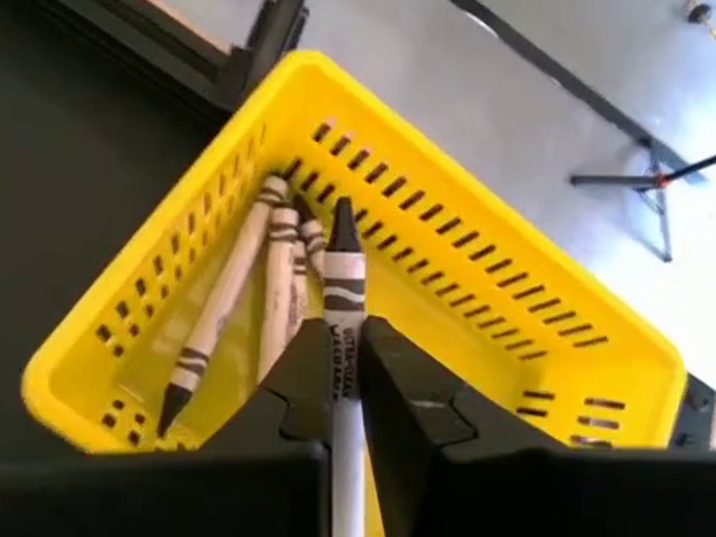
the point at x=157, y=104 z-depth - 18 cm
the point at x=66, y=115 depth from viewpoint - 16 cm
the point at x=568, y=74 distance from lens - 167 cm
